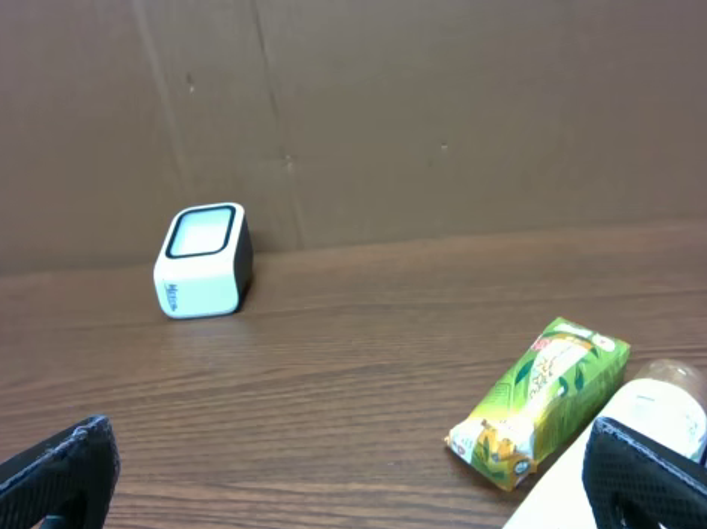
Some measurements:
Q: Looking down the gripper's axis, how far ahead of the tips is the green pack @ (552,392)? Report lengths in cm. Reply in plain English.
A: In the gripper's forward direction, the gap from the tips to the green pack @ (552,392) measures 16 centimeters.
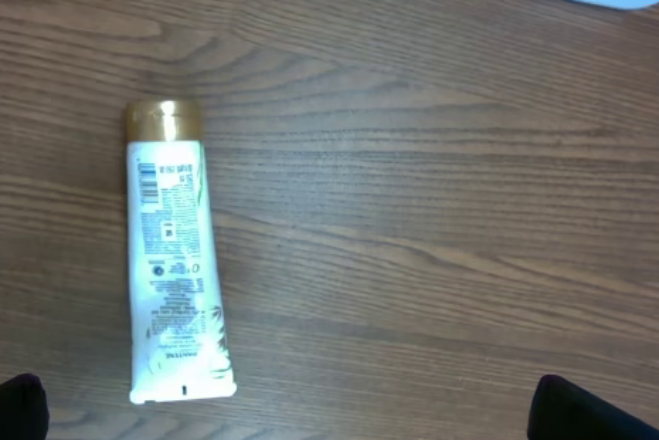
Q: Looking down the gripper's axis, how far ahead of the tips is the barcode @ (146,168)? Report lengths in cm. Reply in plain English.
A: In the gripper's forward direction, the gap from the tips to the barcode @ (146,168) measures 21 centimeters.
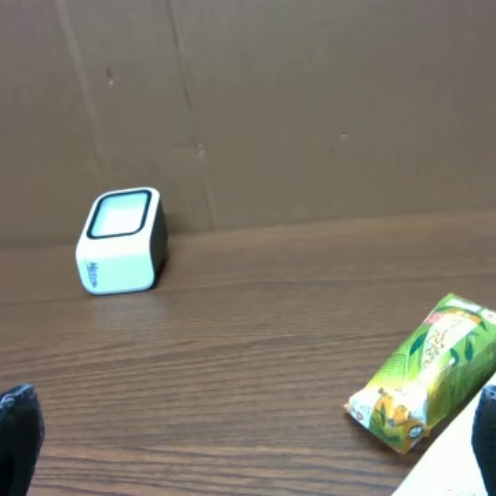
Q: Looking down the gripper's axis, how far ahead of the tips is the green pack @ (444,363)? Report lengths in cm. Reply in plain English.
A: In the gripper's forward direction, the gap from the tips to the green pack @ (444,363) measures 16 centimeters.
